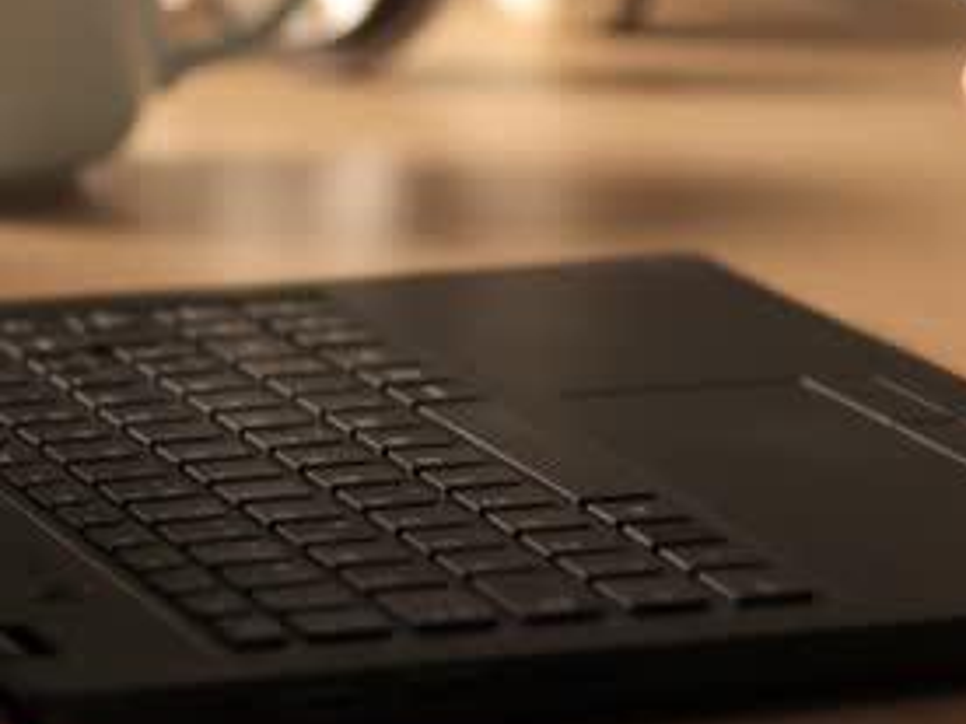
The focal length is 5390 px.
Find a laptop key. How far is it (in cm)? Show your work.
Position in the image: (537, 596)
Edges: (474, 585), (596, 606)
Span in the image = sqrt((596 - 474)^2 + (606 - 585)^2) = 124 px
Physical span ≈ 2.0 cm
Depth = focal length * physical span / span in the image = 5390 * 2.0 / 124 = 86.9 cm
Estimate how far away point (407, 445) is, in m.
0.946
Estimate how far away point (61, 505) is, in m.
0.909
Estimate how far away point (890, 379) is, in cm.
100.8
